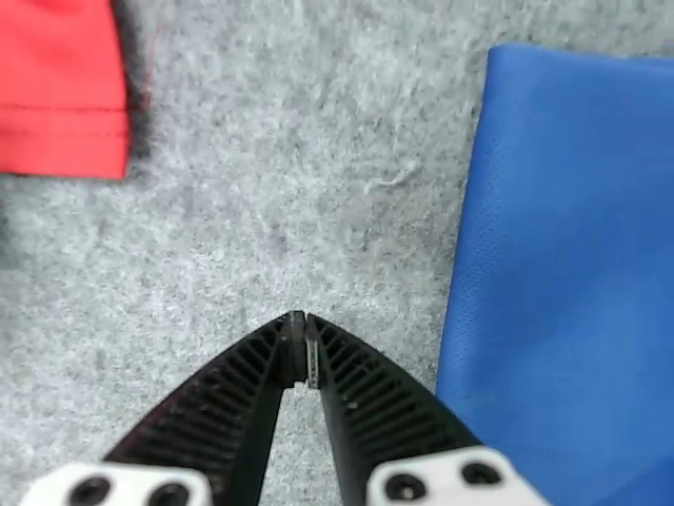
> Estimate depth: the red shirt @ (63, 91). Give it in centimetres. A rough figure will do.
13cm
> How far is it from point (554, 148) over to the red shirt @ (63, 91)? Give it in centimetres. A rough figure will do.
13cm
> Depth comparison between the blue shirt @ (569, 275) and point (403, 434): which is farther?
The blue shirt @ (569, 275)
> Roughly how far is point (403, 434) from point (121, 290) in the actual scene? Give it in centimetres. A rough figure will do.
11cm
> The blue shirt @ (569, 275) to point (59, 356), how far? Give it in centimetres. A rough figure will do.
17cm
